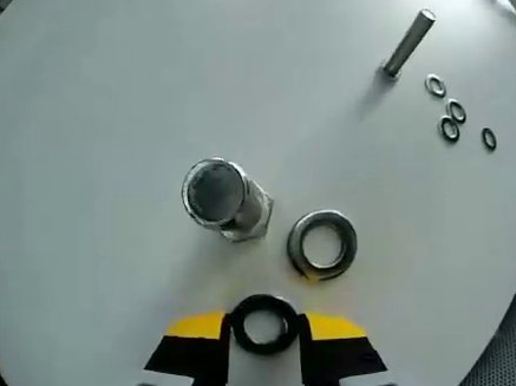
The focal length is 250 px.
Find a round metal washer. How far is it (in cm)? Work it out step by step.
Position in the image: (324, 217)
Opposite edges: (322, 210), (322, 279)
Size in the image = 279 - 210 = 69 px
True size ≈ 3.5 cm
Depth = focal length × true size / size in the image = 250 × 3.5 / 69 = 12.7 cm
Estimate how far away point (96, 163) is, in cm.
13.5
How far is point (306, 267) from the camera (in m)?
0.122
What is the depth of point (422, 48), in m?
0.137
